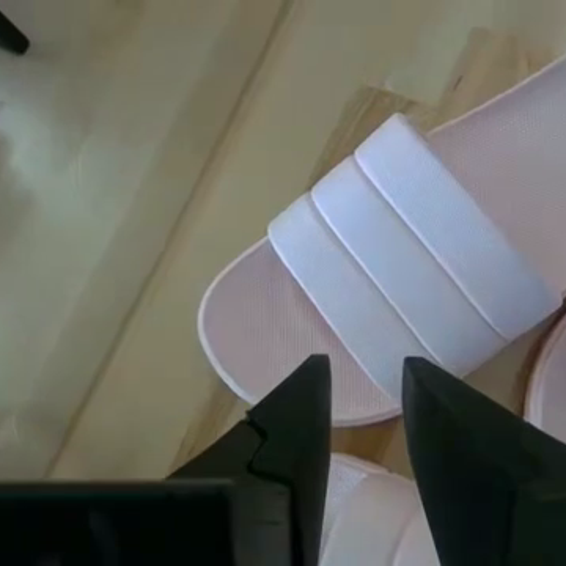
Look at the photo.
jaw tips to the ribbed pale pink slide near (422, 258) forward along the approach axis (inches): 3.0
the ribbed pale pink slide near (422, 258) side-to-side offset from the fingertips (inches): right by 1.0
